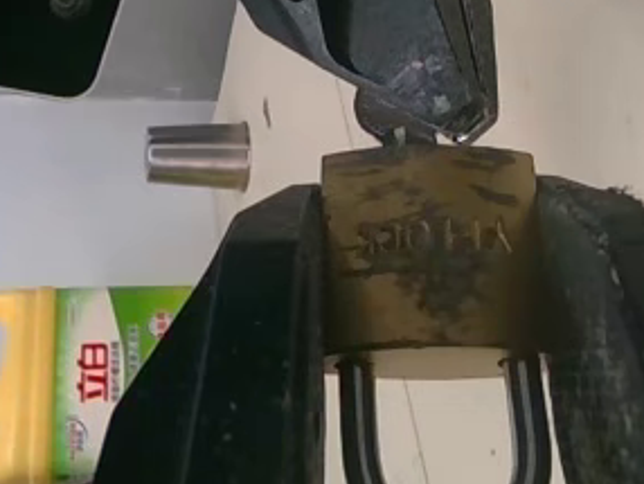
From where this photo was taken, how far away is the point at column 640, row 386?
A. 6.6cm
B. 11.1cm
A
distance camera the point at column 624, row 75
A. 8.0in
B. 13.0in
A
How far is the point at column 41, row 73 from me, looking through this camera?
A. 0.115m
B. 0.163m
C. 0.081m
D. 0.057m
B
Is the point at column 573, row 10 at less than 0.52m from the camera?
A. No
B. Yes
B
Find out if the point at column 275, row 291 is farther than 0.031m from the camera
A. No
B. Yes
B
